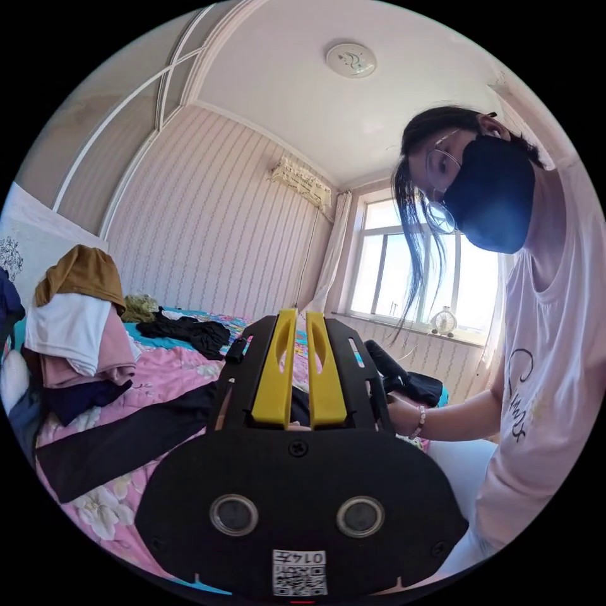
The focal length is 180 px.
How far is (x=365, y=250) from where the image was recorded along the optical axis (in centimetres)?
242.3

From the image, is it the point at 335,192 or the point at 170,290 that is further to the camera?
the point at 335,192

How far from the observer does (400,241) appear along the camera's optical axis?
6.762ft

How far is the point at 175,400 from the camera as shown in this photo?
0.37 metres

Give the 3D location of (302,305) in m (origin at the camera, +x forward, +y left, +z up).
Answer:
(2.546, 0.032, 0.062)

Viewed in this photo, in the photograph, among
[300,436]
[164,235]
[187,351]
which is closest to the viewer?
[300,436]

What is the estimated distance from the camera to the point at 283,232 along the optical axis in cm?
223.7

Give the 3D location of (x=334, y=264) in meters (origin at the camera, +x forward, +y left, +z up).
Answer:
(2.410, -0.417, 0.630)

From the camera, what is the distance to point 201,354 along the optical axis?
75.7 cm

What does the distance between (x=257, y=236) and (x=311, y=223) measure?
2.855 ft

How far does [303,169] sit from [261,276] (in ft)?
5.27

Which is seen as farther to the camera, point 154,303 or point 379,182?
point 379,182

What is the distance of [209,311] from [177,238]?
2.847 ft

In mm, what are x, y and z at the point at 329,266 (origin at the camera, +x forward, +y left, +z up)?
(2439, -359, 609)

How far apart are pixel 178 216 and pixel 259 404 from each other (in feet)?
7.08

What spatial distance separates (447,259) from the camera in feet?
5.20

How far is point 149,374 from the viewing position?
42.8 cm

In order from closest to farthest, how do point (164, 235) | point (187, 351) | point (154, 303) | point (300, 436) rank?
1. point (300, 436)
2. point (187, 351)
3. point (154, 303)
4. point (164, 235)

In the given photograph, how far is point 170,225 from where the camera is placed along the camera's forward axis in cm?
141.6

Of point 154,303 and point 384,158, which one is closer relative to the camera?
point 154,303

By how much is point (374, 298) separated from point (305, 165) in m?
2.21

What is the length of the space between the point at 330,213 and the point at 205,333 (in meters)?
2.53

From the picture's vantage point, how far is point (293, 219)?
89.74 inches
